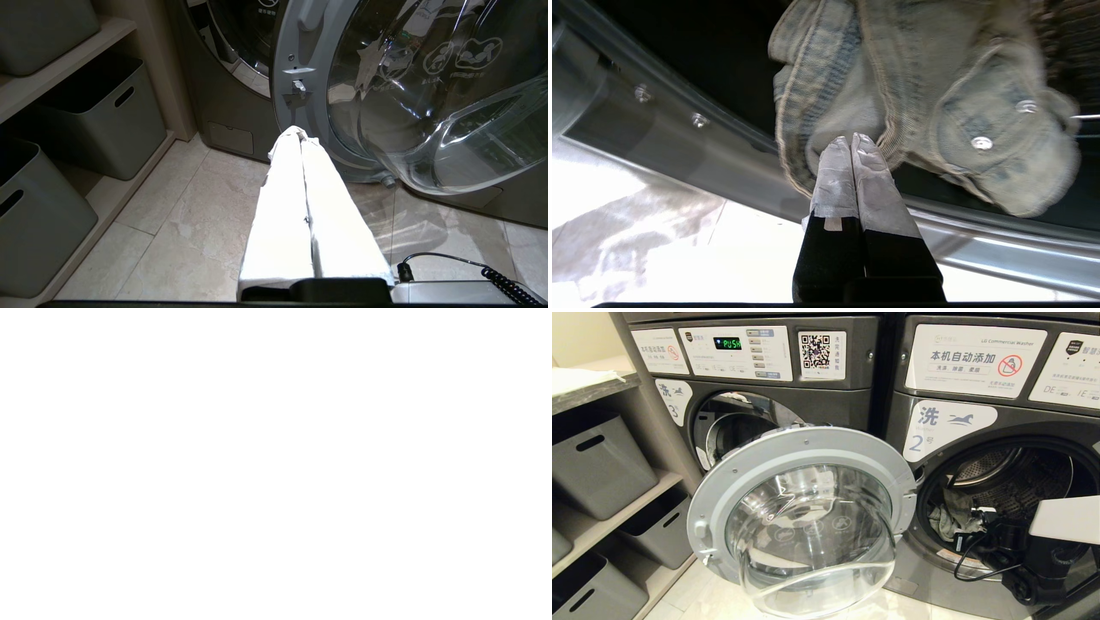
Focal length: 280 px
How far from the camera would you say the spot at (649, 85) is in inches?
7in
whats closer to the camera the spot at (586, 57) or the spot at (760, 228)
the spot at (586, 57)
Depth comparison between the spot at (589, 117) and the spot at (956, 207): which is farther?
the spot at (956, 207)
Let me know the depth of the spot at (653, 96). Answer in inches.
7in
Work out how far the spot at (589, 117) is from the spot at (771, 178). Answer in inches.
6in
